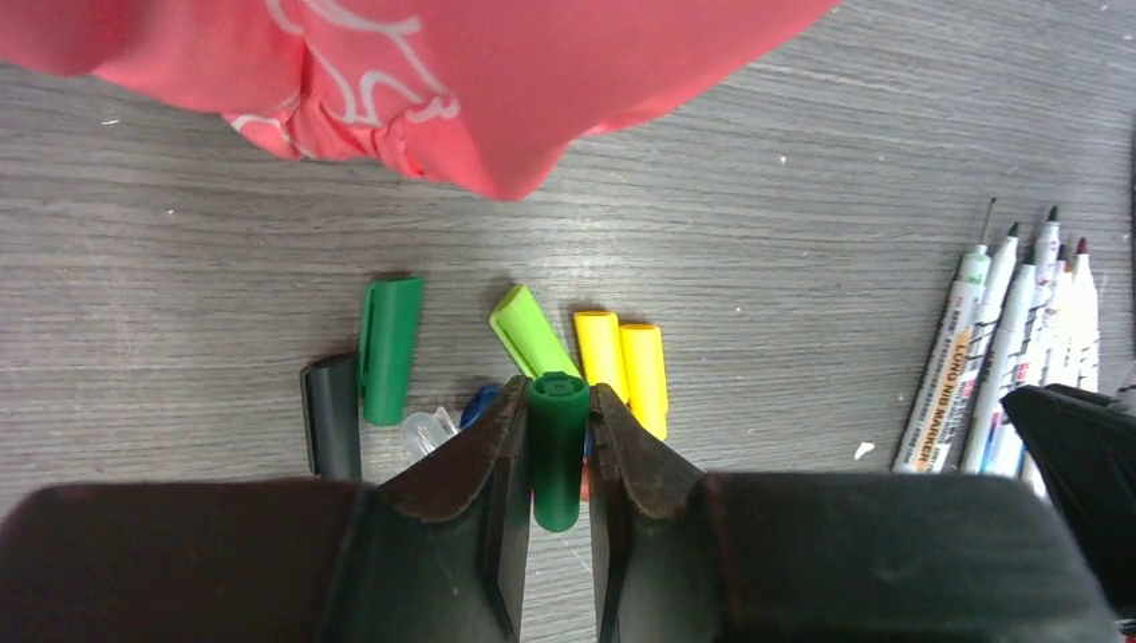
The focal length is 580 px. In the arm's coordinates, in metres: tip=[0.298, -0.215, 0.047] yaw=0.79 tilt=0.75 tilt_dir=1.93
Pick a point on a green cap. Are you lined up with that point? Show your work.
Green cap: at (519, 322)
Where the gripper would land if it went straight down: (529, 370)
Gap right in the picture ≈ -0.004 m
Gap up in the picture ≈ 0.016 m
Picture right, in the arm's axes = (cos(yaw), sin(yaw)) = (cos(0.79), sin(0.79)) = (0.704, 0.710)
Picture up, in the arm's axes = (-sin(yaw), cos(yaw)) = (-0.710, 0.704)
Move = gap right × picture right + gap up × picture up = -0.004 × (0.704, 0.710) + 0.016 × (-0.710, 0.704) = (-0.014, 0.008) m
New position = tip + move = (0.298, -0.215) + (-0.014, 0.008) = (0.284, -0.207) m
Distance to move = √((-0.014)² + 0.008²) = 0.016 m
Lined up (within 0.02 m)? 0.016 < 0.02, so yes
